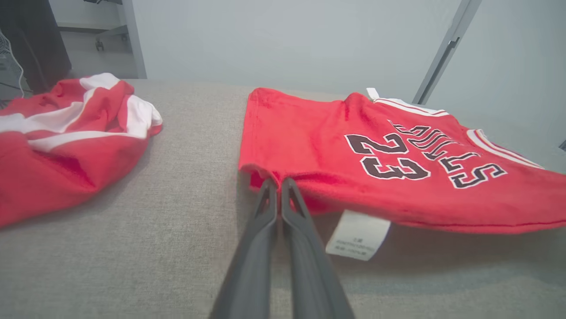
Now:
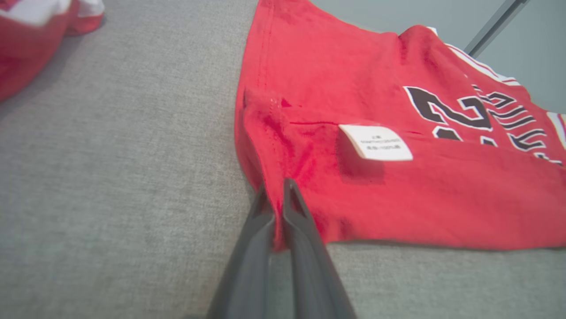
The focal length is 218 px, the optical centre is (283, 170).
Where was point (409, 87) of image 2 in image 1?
[348, 135]
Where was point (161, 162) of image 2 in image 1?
[209, 195]
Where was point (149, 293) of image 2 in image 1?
[212, 250]
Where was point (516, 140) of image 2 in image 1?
[429, 154]
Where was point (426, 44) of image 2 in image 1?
[360, 105]
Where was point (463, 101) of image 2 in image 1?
[386, 137]
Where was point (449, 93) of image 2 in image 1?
[377, 133]
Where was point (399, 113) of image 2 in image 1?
[340, 152]
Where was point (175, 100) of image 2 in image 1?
[210, 164]
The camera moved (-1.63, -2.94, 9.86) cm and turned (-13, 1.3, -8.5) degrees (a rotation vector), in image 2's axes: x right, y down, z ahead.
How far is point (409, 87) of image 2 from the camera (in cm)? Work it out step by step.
In image 1: (348, 135)
Lens distortion: small
Without the rotation = (348, 135) rotated by (13, -1.3, 8.5) degrees = (355, 93)
Parallax in x = 355 - 409 = -54 px
Pixels from centre = 355 - 283 = 72 px
Depth = (focal length * move right - pixels from centre * move ahead) / parallax = (218 * (-1.63) - 72 * 9.86) / (-54) = (-355.34 - 709.92) / (-54) = -1065.26 / (-54) = 19.7 cm
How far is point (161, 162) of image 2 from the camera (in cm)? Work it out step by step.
In image 1: (209, 195)
Lens distortion: small
Without the rotation = (209, 195) rotated by (13, -1.3, 8.5) degrees = (204, 134)
Parallax in x = 204 - 161 = 43 px
Pixels from centre = 204 - 283 = -79 px
Depth = (focal length * move right - pixels from centre * move ahead) / parallax = (218 * (-1.63) - (-79) * 9.86) / 43 = (-355.34 - (-778.94)) / 43 = 423.6 / 43 = 9.9 cm
